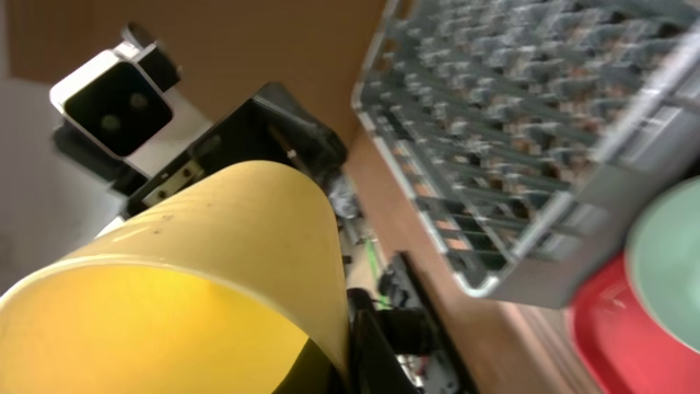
camera-to-point at 327,138 distance ... 0.174 meters
camera-to-point at 620,145 distance ... 0.240 meters
camera-to-point at 48,278 distance ... 0.071 meters
camera-to-point at 636,120 distance ... 0.229 meters
camera-to-point at 656,275 distance ... 0.259 meters
camera-to-point at 677,79 distance ... 0.213 meters
the point at 131,273 camera depth ... 0.103 meters
